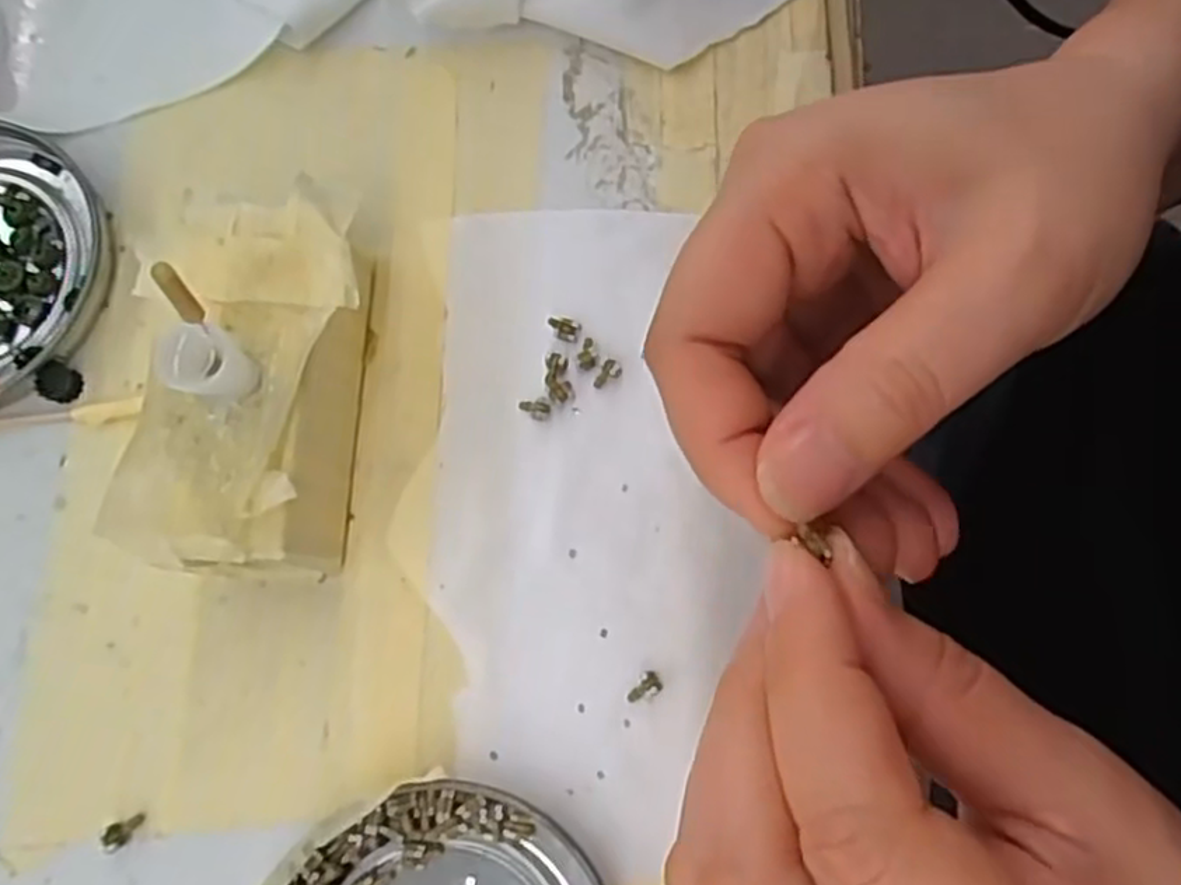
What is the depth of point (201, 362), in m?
0.180
